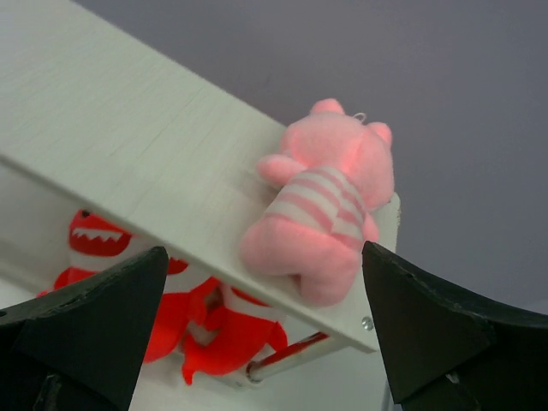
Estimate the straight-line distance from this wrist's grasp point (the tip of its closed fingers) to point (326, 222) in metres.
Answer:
0.091

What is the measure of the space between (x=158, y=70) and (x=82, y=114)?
99 millimetres

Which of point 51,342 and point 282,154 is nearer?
point 51,342

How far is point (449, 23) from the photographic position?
0.338 m

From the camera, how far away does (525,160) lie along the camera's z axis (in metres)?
0.393

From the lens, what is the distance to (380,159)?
27.7 cm

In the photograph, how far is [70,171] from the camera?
9.86 inches

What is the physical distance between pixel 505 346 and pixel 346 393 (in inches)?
25.28

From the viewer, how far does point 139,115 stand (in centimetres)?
30.5

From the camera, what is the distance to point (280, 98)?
0.467 meters

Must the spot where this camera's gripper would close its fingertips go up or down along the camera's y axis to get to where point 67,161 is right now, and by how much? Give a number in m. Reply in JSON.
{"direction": "up", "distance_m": 0.054}

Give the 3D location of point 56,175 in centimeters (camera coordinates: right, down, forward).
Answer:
(-16.0, -2.3, 24.4)

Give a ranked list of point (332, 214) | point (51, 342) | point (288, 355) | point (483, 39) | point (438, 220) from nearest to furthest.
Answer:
point (51, 342)
point (332, 214)
point (483, 39)
point (288, 355)
point (438, 220)

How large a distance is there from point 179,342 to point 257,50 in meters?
0.405

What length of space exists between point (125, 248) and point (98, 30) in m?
0.246

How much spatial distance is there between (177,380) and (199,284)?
183 millimetres

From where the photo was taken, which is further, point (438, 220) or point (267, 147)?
point (438, 220)

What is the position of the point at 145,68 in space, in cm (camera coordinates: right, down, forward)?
(-13.1, -14.1, 34.0)

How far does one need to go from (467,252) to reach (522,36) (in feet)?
1.003

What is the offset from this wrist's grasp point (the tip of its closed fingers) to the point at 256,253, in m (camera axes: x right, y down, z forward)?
(-0.009, 0.014, 0.101)

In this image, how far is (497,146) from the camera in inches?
15.56

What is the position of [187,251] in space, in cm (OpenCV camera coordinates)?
(-6.7, 3.3, 25.8)

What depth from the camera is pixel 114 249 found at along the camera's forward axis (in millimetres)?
417

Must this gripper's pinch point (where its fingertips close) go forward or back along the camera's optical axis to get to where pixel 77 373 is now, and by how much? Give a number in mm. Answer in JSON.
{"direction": "back", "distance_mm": 67}

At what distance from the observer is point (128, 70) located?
330mm

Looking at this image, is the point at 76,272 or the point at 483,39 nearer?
the point at 483,39

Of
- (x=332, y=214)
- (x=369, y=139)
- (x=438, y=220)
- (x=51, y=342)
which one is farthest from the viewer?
(x=438, y=220)
